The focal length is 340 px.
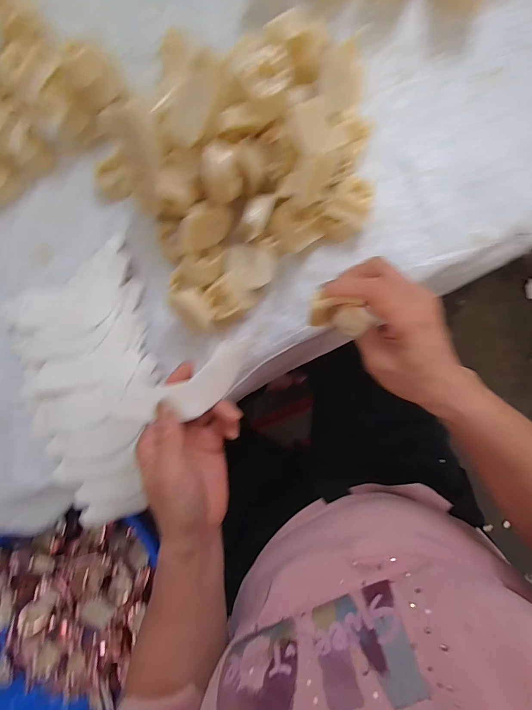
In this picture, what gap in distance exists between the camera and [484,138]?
312mm

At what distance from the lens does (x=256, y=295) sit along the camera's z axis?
0.309 meters

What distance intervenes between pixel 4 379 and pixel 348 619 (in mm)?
369

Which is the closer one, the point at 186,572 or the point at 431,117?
the point at 186,572

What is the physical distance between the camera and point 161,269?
0.330 metres

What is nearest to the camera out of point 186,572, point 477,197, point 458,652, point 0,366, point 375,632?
point 458,652

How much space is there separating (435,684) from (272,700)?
0.307 ft

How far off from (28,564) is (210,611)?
306 mm

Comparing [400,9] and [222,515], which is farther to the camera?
[400,9]

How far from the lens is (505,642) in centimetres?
18.3

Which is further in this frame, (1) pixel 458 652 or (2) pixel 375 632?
(2) pixel 375 632

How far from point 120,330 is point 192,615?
25.5cm

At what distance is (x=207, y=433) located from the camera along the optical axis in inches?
11.33

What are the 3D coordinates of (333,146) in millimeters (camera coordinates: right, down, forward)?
(57, -175, 283)

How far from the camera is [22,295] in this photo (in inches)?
13.34

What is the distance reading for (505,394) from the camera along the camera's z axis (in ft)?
3.166

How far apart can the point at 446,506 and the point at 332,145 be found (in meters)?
0.384

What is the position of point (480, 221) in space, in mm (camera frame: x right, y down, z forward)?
(196, -122, 306)

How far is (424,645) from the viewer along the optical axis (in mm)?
193

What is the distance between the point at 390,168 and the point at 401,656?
371 mm

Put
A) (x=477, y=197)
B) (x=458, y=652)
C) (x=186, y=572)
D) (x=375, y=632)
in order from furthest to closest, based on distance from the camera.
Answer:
(x=477, y=197), (x=186, y=572), (x=375, y=632), (x=458, y=652)

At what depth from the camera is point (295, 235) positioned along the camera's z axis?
11.66 inches

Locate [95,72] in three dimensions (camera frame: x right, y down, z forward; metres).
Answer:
(-0.150, -0.249, 0.296)
